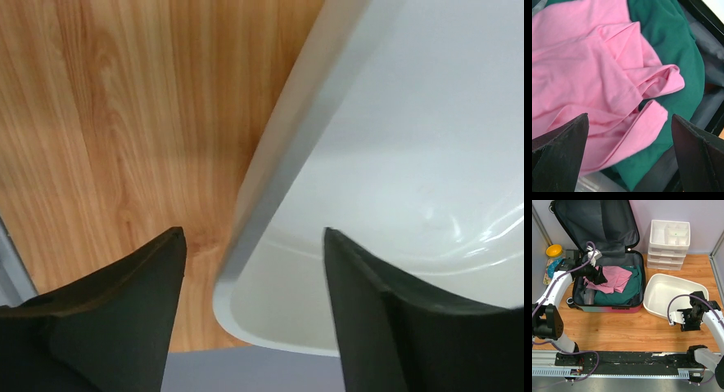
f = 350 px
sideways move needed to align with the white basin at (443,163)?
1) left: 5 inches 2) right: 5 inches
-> 2
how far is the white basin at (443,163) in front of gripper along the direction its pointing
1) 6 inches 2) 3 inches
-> 2
